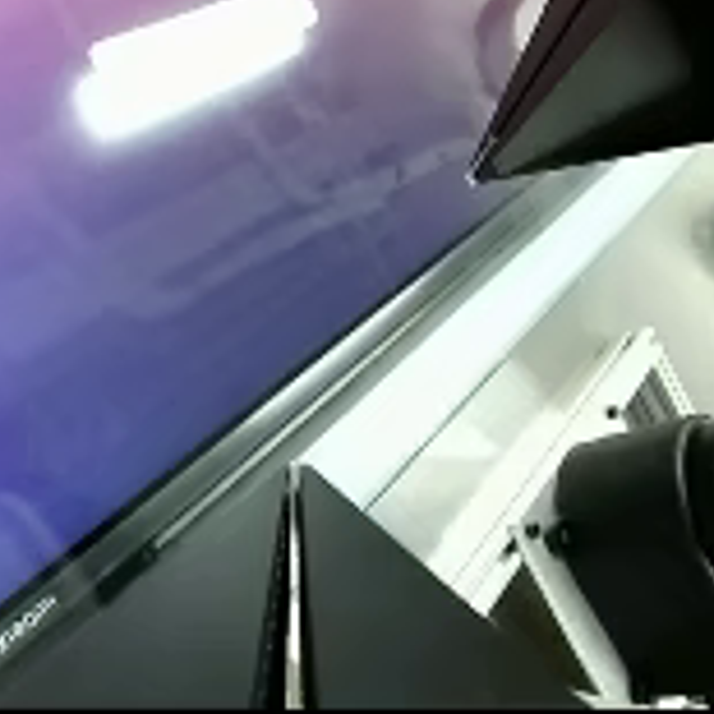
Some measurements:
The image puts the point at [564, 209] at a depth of 29.7 inches.
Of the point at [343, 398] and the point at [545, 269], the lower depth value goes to the point at [343, 398].
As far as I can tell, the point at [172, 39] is 20.8 inches from the camera.
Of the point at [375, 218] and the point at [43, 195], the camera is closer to the point at [43, 195].
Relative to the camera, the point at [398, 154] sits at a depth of 25.4 inches.
